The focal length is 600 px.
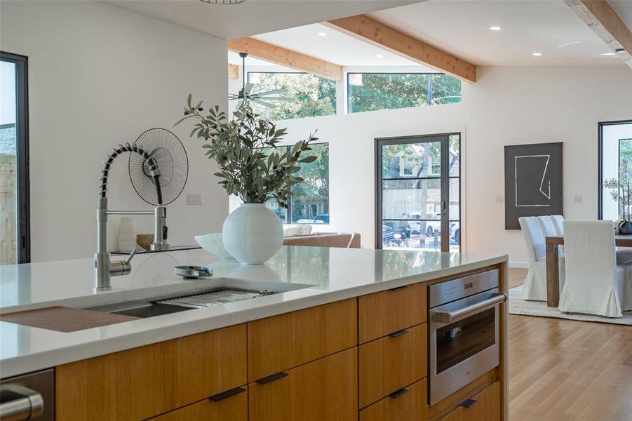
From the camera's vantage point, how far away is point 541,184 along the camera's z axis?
8.95 meters

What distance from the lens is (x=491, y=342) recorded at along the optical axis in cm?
239

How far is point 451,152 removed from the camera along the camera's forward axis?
977 cm

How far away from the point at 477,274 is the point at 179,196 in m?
3.53

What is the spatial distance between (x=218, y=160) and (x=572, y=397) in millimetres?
2390

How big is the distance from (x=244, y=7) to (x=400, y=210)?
6.13m

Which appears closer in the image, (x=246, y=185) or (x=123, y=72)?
(x=246, y=185)

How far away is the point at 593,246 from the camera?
5328 mm

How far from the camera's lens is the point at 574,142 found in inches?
341

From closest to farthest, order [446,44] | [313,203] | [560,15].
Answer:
1. [560,15]
2. [446,44]
3. [313,203]

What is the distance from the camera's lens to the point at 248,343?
128 centimetres

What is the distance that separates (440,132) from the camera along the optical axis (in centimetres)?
979

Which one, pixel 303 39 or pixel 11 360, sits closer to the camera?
pixel 11 360

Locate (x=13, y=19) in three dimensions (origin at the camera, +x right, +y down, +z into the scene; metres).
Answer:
(-2.07, -1.30, 4.09)

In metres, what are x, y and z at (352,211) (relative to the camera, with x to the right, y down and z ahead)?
(0.65, 0.02, 10.65)

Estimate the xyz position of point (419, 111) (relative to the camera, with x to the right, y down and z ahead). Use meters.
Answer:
(1.73, -1.65, 9.98)

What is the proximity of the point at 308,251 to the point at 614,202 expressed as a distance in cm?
705

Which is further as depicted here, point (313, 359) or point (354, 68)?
point (354, 68)

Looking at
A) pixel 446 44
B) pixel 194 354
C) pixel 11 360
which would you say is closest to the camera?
pixel 11 360

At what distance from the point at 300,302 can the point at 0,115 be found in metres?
3.48

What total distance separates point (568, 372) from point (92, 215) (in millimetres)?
3516

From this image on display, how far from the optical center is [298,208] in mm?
11414

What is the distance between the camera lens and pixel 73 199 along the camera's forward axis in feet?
14.7
